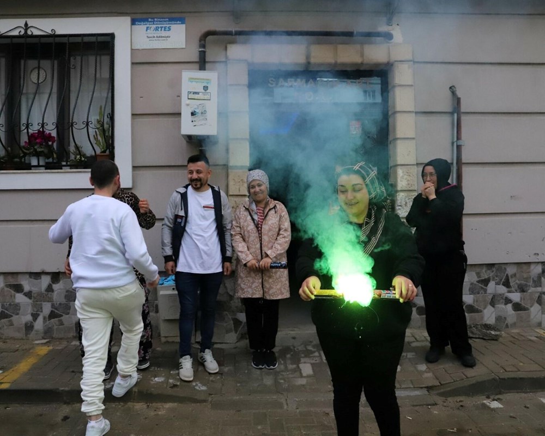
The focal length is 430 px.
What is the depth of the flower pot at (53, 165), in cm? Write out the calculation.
Edge pixels: (45, 165), (62, 165)
Actual size ~ 19.5 cm
Size in pixels = 62 - 45 = 17 px
Depth = focal length * actual size / size in pixels = 430 * 19.5 / 17 = 493.2 cm
